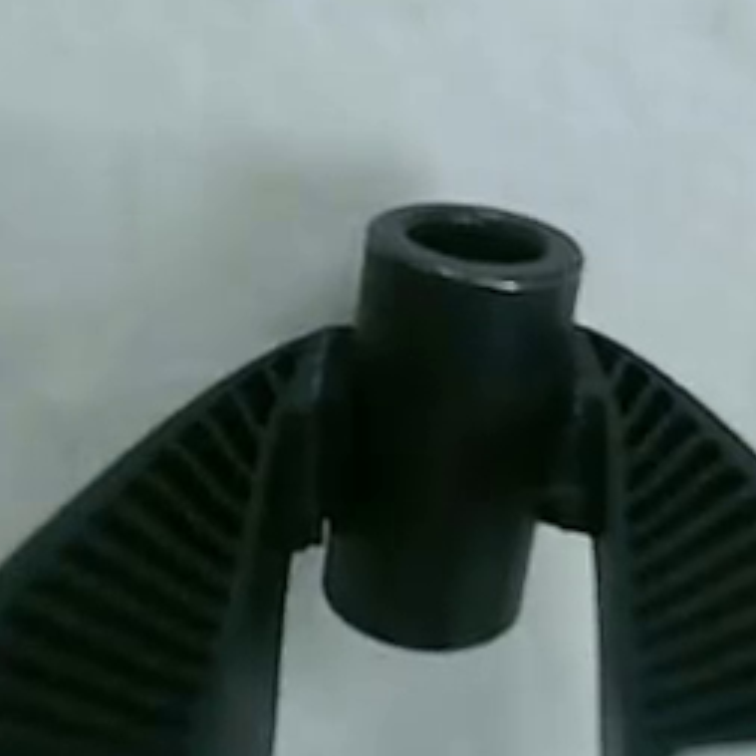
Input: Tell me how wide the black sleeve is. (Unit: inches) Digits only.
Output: 0.8
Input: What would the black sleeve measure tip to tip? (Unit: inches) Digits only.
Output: 1.7
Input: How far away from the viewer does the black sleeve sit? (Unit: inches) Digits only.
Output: 5.0
